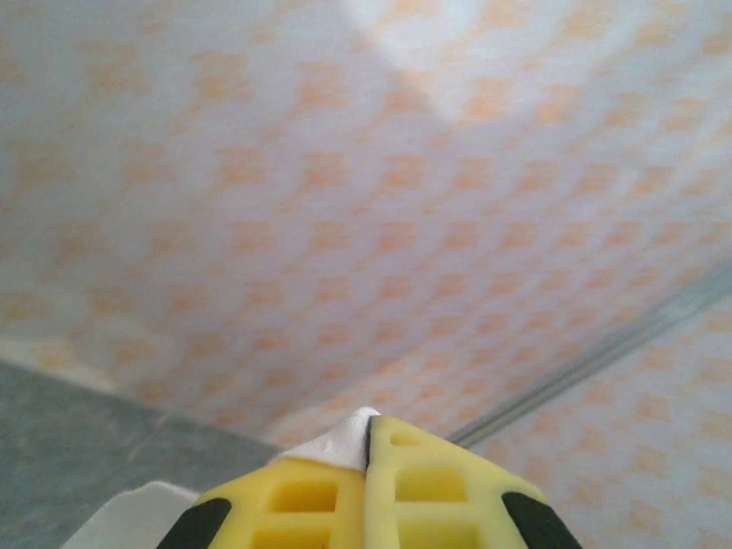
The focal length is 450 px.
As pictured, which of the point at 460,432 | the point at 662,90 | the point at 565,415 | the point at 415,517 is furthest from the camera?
the point at 460,432

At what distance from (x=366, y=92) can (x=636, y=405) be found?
0.76 meters

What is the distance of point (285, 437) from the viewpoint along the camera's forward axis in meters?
0.86

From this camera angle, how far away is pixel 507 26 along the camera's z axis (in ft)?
1.48

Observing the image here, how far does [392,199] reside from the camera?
558 mm

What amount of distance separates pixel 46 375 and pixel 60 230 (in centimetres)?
24.2

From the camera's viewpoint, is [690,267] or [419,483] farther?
[690,267]

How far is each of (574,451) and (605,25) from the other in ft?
2.41

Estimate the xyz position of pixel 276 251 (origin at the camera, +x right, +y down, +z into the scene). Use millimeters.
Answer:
(-106, -31, 568)

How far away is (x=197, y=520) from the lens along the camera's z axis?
56mm

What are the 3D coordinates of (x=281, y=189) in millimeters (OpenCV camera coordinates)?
(-89, -98, 513)

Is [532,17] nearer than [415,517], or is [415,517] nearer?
[415,517]

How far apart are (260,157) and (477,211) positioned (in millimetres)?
292

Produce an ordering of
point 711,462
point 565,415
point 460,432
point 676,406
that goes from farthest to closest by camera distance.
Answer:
1. point 460,432
2. point 565,415
3. point 676,406
4. point 711,462

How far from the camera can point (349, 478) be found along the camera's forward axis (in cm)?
6.6

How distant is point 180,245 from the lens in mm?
529

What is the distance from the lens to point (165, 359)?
647mm

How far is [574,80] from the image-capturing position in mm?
506

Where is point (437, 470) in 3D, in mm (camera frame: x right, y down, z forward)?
(11, 28, 65)

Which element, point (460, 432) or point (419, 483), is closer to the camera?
point (419, 483)

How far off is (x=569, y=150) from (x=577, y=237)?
162 mm

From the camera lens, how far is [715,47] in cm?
51.6

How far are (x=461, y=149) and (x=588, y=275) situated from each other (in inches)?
14.38
